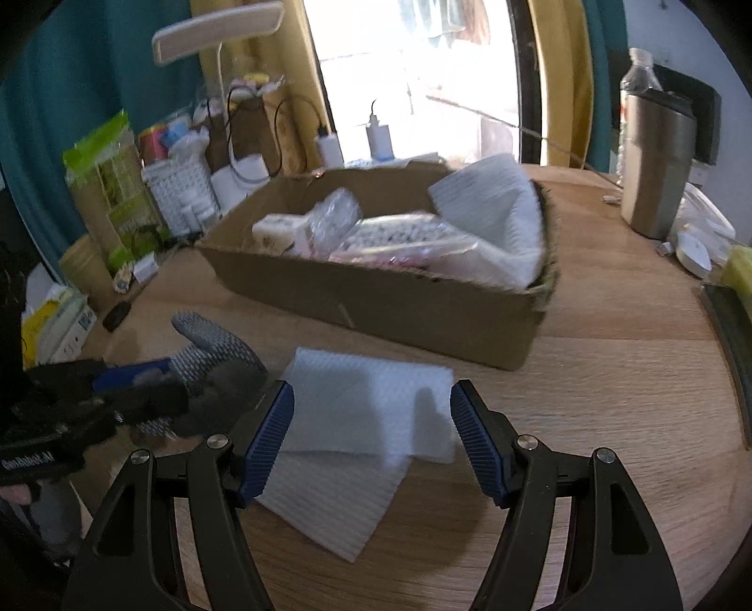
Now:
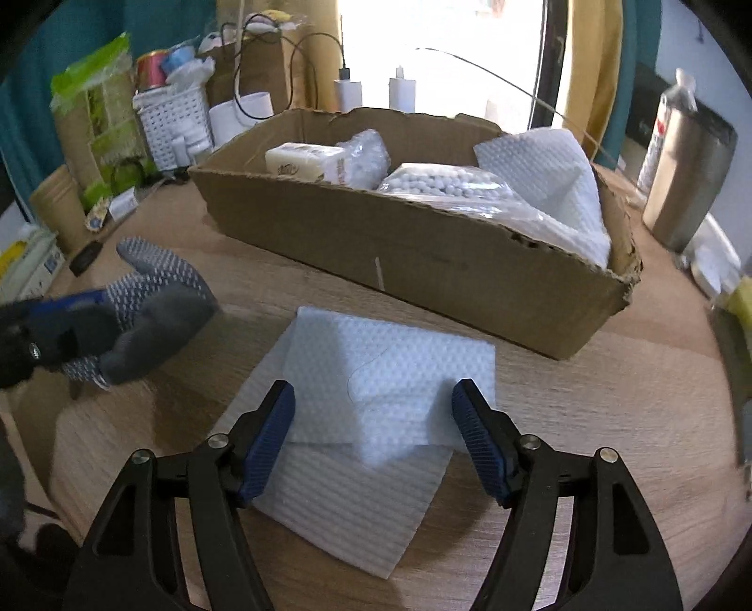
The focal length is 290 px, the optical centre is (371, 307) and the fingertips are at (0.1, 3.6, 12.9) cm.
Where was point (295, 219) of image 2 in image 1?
[278, 280]
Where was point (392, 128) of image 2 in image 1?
[359, 183]
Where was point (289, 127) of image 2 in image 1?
[276, 193]
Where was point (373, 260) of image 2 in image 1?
[339, 306]
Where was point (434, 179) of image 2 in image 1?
[382, 231]
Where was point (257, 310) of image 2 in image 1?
[261, 353]
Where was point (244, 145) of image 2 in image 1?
[239, 217]
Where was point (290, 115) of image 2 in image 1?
[275, 183]
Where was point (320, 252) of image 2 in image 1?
[303, 303]
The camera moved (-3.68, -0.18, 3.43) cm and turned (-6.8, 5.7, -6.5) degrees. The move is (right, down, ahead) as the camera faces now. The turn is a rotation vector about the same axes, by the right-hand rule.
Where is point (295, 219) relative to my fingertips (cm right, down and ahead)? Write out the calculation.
Match in image 1: (278, 280)
Lens distortion: small
Without the rotation = (278, 280) rotated by (6.8, -5.7, 6.5) degrees = (249, 230)
Disparity in x = 249 - 295 = -46 px
Pixels from centre = 249 - 371 = -122 px
Depth = (focal length × move right - pixels from centre × move ahead) / disparity = (290 × (-3.68) - (-122) × 3.43) / (-46) = (-1067.2 - (-418.46)) / (-46) = -648.74 / (-46) = 14.1 cm
Right of the camera ≈ -4.0 cm
Down from the camera ≈ -4.6 cm
Offset = (right, down, depth) - fingertips = (-4.0, -4.6, 14.1) - (0.1, 3.6, 12.9) = (-4.1, -8.2, 1.2) cm
If I closed now, would that point be between the fingertips? no
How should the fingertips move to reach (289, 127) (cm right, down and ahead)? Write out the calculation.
Match in image 1: (276, 193)
Lens distortion: too large to triangulate
Estimated depth ≈ 21.9 cm
Right of the camera ≈ -7.5 cm
Down from the camera ≈ -16.4 cm
Offset = (right, down, depth) - fingertips = (-7.5, -16.4, 21.9) - (0.1, 3.6, 12.9) = (-7.6, -20.0, 9.0) cm
If I closed now, would that point be between the fingertips? no
